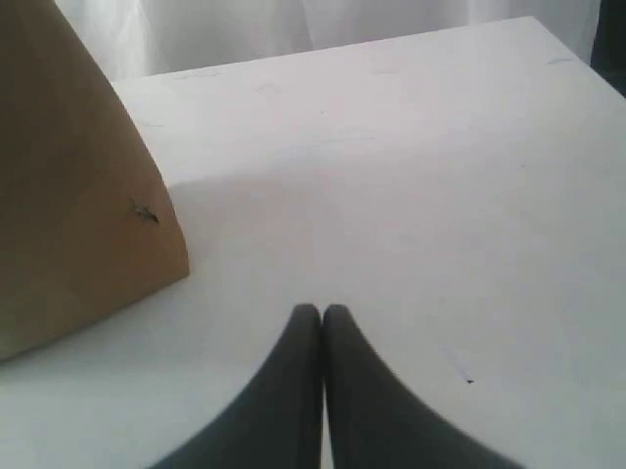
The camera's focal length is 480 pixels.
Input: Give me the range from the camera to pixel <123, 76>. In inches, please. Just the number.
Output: 31.7
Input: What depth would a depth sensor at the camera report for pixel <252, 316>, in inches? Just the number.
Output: 12.7
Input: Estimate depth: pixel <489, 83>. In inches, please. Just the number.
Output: 20.9
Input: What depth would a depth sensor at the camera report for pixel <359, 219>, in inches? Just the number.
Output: 14.9
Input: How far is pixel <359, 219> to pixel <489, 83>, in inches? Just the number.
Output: 10.4
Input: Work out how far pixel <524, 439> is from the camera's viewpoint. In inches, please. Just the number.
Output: 9.3
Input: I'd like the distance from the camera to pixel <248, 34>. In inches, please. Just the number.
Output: 30.1
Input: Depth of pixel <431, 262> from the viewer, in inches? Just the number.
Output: 13.3
